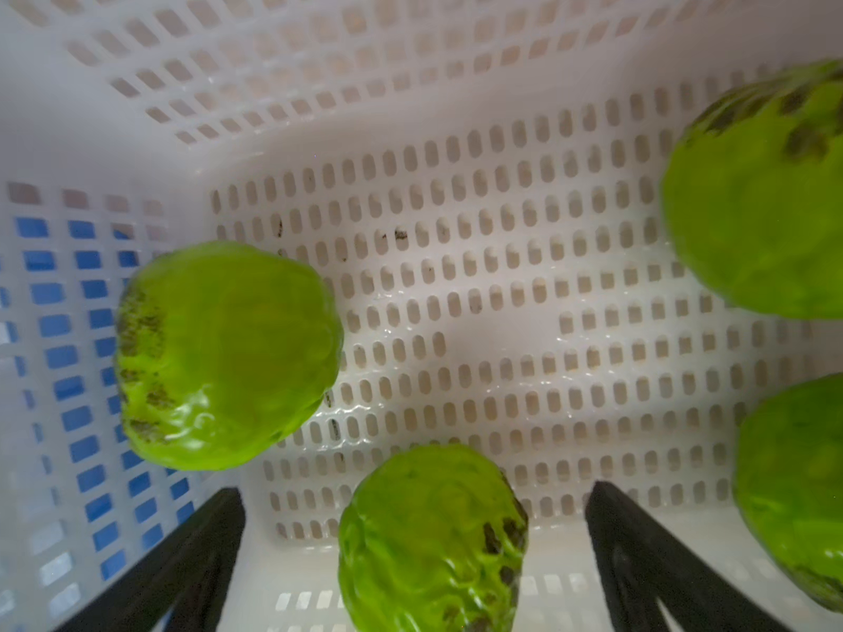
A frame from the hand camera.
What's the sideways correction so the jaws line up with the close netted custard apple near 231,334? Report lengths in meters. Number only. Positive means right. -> -0.053
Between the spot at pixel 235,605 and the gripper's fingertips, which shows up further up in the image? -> the gripper's fingertips
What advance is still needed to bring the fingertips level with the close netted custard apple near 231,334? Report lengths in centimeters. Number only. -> 2.7
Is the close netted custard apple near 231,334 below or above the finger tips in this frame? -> above
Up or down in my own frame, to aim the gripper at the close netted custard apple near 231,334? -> up
